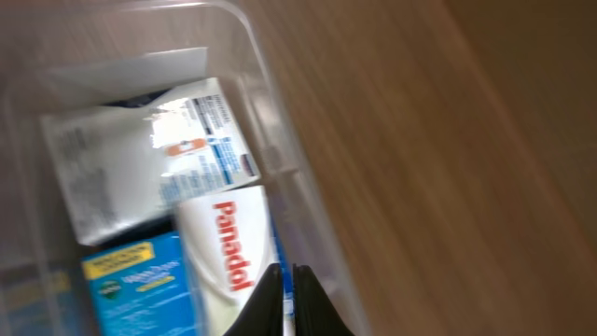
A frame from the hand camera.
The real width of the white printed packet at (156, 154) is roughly 7 centimeters.
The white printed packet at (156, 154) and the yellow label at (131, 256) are 6 centimeters apart.
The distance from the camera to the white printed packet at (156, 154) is 18 centimeters.
